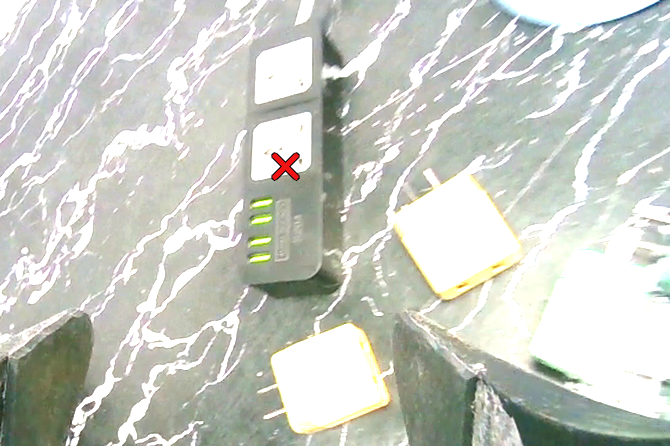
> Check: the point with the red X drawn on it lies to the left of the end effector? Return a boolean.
false
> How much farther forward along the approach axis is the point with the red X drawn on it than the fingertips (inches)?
5.7
